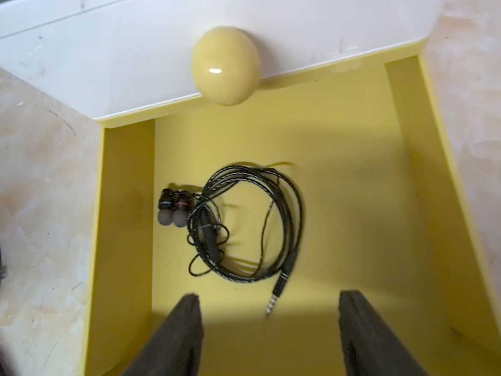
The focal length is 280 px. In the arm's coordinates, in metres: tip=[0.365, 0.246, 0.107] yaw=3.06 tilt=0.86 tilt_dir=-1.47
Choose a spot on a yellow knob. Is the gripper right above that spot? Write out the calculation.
Yellow knob: at (225, 59)
Where the gripper would land: (298, 297)
Offset right in the image ≈ -0.013 m
Offset up in the image ≈ 0.084 m
Image right, in the arm's axes = (cos(yaw), sin(yaw)) = (cos(3.06), sin(3.06)) = (-0.997, 0.082)
Image up, in the arm's axes = (-sin(yaw), cos(yaw)) = (-0.082, -0.997)
Move = offset right × image right + offset up × image up = -0.013 × (-0.997, 0.082) + 0.084 × (-0.082, -0.997) = (0.006, -0.085) m
Target = tip + move = (0.365, 0.246) + (0.006, -0.085) = (0.371, 0.161) m
Length of the move = √(0.006² + (-0.085)²) = 0.085 m
Lined up (within 0.02 m)? 0.085 ≥ 0.02, so no
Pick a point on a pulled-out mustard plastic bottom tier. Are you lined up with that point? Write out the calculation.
Pulled-out mustard plastic bottom tier: at (349, 129)
Where the gripper would land: (298, 297)
Offset right in the image ≈ 0.042 m
Offset up in the image ≈ 0.105 m
Image right, in the arm's axes = (cos(yaw), sin(yaw)) = (cos(3.06), sin(3.06)) = (-0.997, 0.082)
Image up, in the arm's axes = (-sin(yaw), cos(yaw)) = (-0.082, -0.997)
Move = offset right × image right + offset up × image up = 0.042 × (-0.997, 0.082) + 0.105 × (-0.082, -0.997) = (-0.050, -0.101) m
Target = tip + move = (0.365, 0.246) + (-0.050, -0.101) = (0.315, 0.145) m
Length of the move = √((-0.050)² + (-0.101)²) = 0.113 m
Lined up (within 0.02 m)? 0.113 ≥ 0.02, so no
